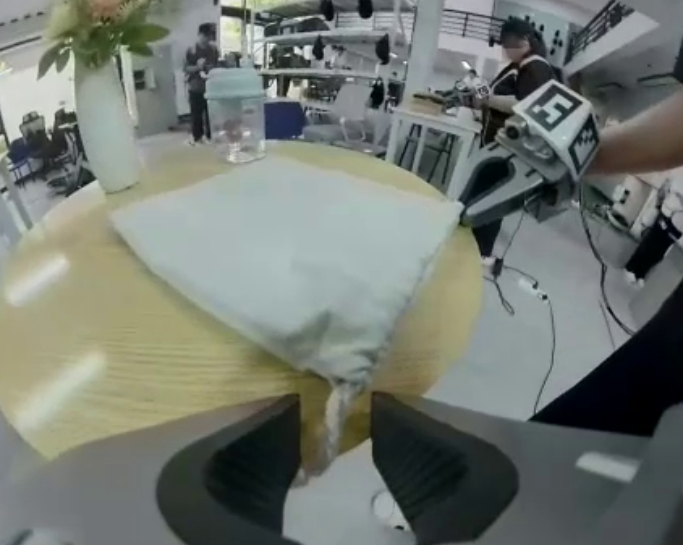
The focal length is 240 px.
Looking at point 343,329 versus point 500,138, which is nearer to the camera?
point 343,329

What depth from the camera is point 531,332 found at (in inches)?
45.62

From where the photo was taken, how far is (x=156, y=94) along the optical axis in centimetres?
371.5

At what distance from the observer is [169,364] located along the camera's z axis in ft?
0.340

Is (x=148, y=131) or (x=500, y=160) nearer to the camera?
(x=500, y=160)

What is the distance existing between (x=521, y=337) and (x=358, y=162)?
4.314 ft

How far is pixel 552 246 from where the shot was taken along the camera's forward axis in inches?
75.86

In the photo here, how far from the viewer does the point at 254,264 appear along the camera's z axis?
0.534 ft

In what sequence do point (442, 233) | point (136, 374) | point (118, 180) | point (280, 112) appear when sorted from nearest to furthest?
point (136, 374) → point (442, 233) → point (118, 180) → point (280, 112)

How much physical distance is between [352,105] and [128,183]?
8.465 ft

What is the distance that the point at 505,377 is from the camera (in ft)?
3.150

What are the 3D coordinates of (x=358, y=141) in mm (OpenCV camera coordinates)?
(183, -1395, 2411)

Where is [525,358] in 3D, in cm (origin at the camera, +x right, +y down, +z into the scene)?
(93.6, 43.4, 103.6)

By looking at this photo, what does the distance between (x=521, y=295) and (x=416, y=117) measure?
1351 mm

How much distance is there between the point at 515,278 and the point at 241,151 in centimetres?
178.2

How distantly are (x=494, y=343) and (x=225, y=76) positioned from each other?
55.08 inches

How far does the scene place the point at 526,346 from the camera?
1.087m

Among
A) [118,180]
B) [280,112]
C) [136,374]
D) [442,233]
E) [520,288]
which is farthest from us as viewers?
[280,112]

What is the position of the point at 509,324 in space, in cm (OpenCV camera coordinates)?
(93.1, 28.5, 118.9)

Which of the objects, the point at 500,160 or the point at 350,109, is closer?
the point at 500,160

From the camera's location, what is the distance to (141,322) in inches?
4.65

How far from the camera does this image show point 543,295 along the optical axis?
1.393 m

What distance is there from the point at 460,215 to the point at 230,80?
367 millimetres
